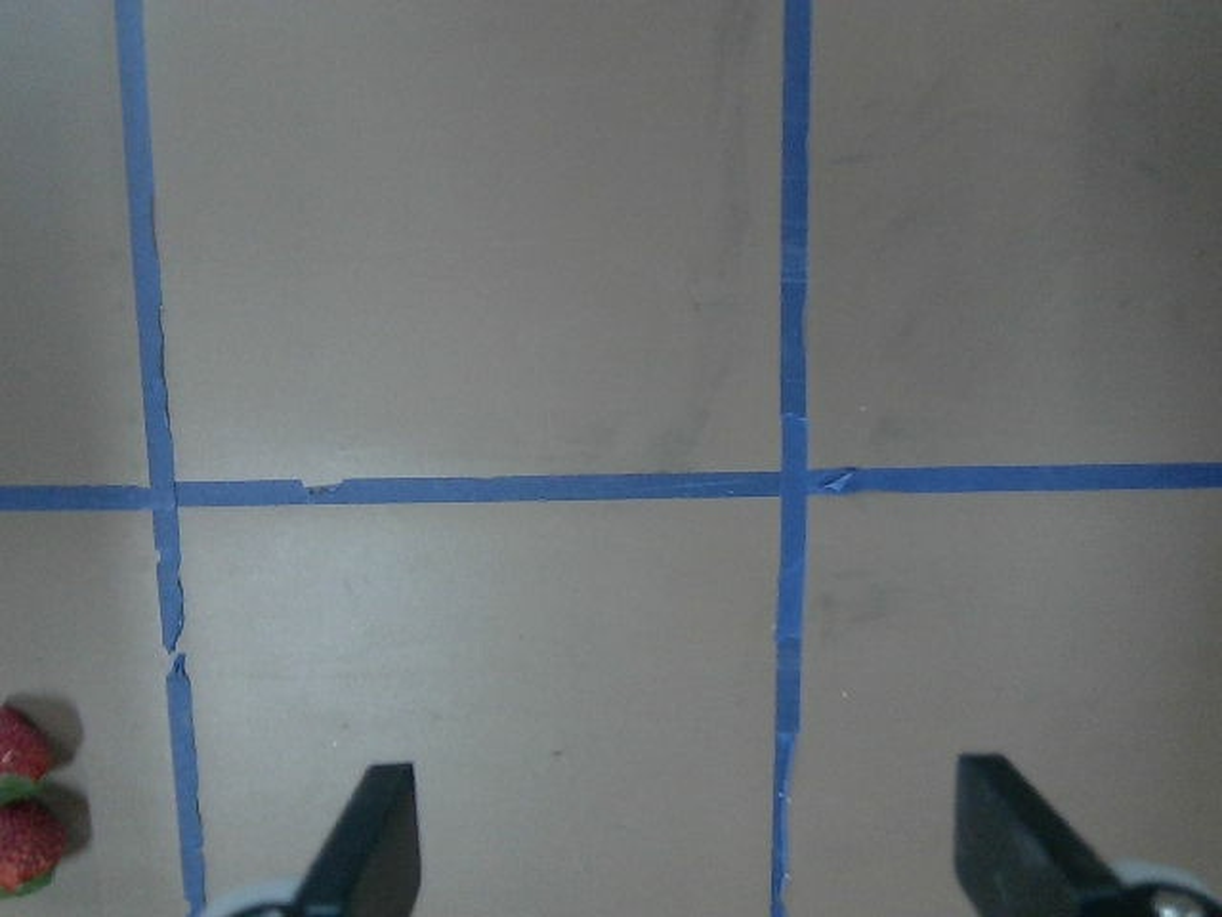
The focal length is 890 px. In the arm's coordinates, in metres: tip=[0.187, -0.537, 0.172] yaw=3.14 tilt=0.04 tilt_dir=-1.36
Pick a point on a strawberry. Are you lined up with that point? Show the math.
Strawberry: pixel (27, 759)
Where the gripper would land: (653, 577)
Gap right in the image ≈ -0.241 m
Gap up in the image ≈ -0.062 m
Image right, in the arm's axes = (cos(yaw), sin(yaw)) = (cos(3.14), sin(3.14)) = (-1.000, 0.002)
Image up, in the arm's axes = (-sin(yaw), cos(yaw)) = (-0.002, -1.000)
Move = gap right × image right + gap up × image up = -0.241 × (-1.000, 0.002) + (-0.062) × (-0.002, -1.000) = (0.241, 0.062) m
Target = tip + move = (0.187, -0.537) + (0.241, 0.062) = (0.428, -0.475) m
Length of the move = √(0.241² + 0.062²) = 0.249 m
Lined up (within 0.02 m)? 0.249 ≥ 0.02, so no
